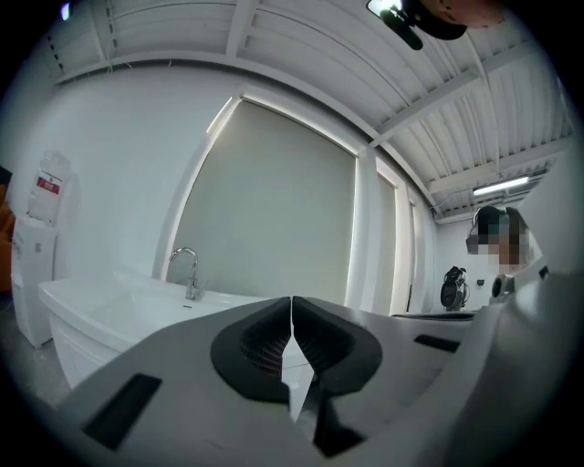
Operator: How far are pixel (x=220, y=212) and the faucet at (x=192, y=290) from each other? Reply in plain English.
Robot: Around 529 mm.
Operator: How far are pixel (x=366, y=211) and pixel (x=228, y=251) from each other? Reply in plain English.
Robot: Around 1324 mm.
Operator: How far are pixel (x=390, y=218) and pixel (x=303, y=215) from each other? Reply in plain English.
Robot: Around 1426 mm.
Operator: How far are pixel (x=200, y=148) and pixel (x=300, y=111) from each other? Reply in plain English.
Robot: Around 1065 mm.
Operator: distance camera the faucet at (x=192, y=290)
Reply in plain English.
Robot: I'd estimate 569 mm.
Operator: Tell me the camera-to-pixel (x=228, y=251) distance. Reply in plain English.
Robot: Close to 871 mm.
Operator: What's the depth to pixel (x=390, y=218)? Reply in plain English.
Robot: About 1710 mm.
